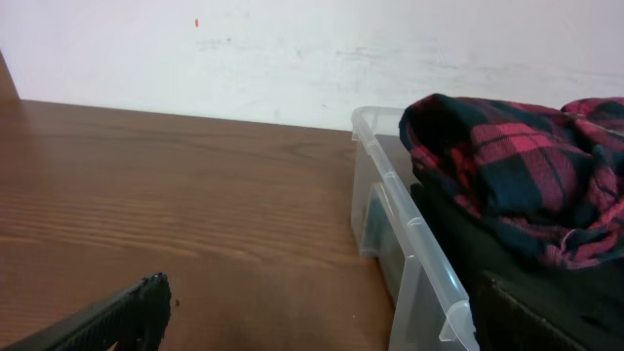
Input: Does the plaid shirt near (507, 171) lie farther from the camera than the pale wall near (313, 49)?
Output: no
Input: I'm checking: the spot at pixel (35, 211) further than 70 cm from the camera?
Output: no
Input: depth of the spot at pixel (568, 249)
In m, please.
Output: 0.174 m
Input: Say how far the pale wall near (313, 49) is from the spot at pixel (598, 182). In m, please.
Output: 0.457 m
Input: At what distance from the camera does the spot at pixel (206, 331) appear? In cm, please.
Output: 25.7 cm
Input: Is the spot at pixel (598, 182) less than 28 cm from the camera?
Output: yes
